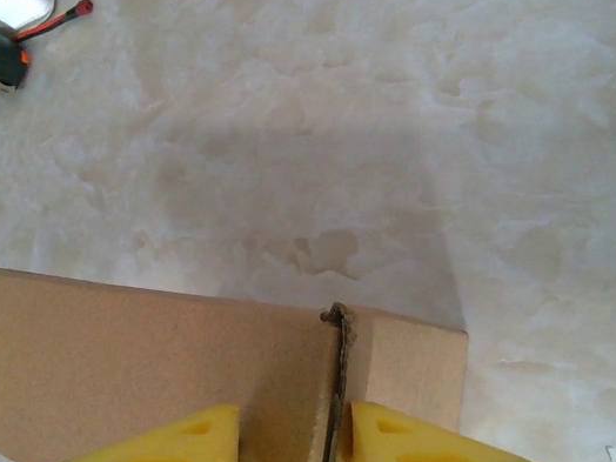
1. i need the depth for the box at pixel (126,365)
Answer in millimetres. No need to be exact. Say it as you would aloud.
one hundred thirteen millimetres
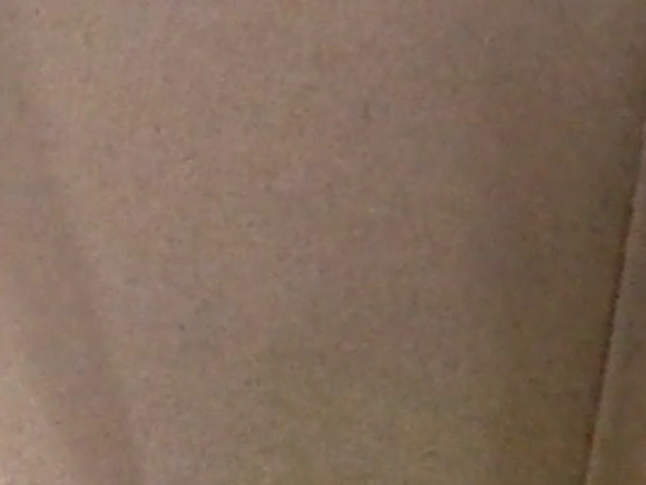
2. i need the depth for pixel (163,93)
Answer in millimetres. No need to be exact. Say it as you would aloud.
eighty-eight millimetres
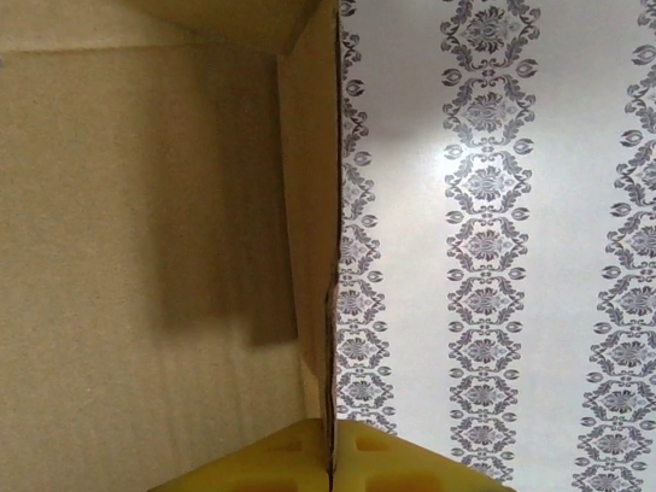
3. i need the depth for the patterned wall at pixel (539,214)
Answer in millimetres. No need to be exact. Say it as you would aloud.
four hundred eleven millimetres
